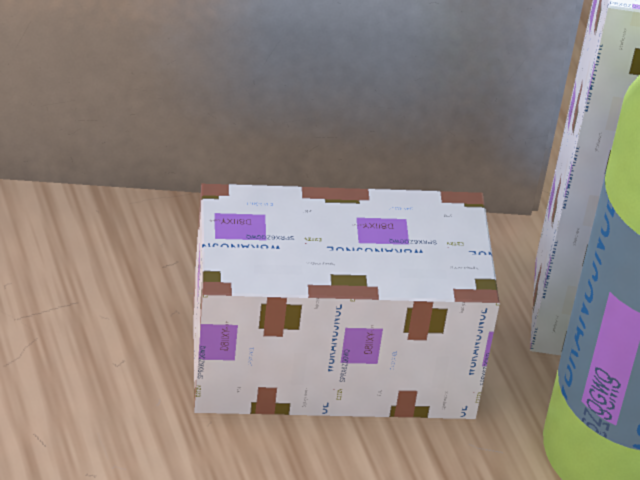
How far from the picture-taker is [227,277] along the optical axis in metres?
0.88

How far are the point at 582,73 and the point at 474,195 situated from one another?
0.07 metres

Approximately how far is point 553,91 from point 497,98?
26 mm

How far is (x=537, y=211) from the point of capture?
3.390ft

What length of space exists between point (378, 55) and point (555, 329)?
0.482 feet

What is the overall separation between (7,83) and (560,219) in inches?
10.34

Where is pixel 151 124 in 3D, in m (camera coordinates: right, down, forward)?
(-0.079, -0.054, 0.992)

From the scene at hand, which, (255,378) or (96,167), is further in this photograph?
(96,167)

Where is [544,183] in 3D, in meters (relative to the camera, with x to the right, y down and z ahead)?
(0.111, -0.028, 1.049)

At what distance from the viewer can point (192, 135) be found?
996 millimetres

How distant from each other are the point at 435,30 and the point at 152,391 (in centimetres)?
20.4

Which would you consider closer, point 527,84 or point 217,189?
point 217,189

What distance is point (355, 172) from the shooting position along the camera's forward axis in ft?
3.32

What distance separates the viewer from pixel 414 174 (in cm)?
101.3

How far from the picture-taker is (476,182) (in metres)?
1.02

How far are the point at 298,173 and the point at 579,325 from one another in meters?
0.20

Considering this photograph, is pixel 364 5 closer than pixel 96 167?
Yes

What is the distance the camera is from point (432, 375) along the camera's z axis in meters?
0.91

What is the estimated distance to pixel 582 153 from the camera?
0.88 m

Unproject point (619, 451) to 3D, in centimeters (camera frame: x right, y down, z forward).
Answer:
(12.3, 8.7, 87.7)

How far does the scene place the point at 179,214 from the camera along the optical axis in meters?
1.01
